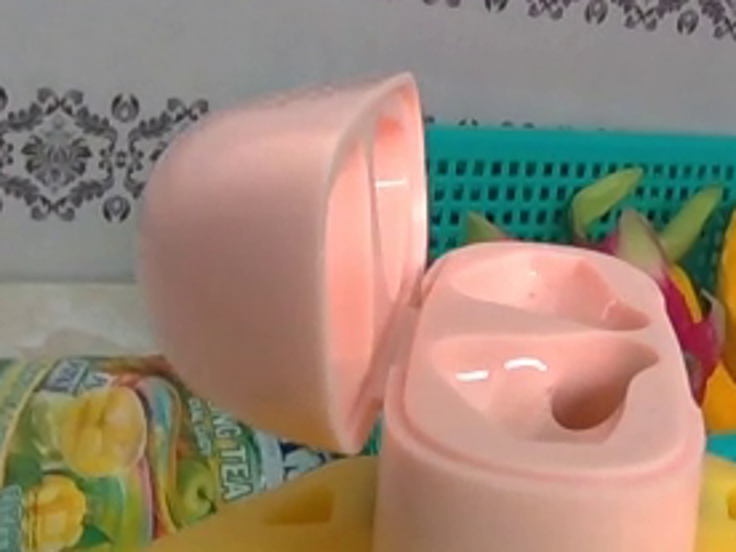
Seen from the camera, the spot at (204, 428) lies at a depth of 0.448m.
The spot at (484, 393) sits 0.075m from the camera.
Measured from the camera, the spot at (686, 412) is 0.068m away.
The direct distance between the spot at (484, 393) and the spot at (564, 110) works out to 0.532m.
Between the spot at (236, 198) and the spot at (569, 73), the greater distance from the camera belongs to the spot at (569, 73).
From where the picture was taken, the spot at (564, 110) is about 0.587m away.
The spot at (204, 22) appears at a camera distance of 0.514m.
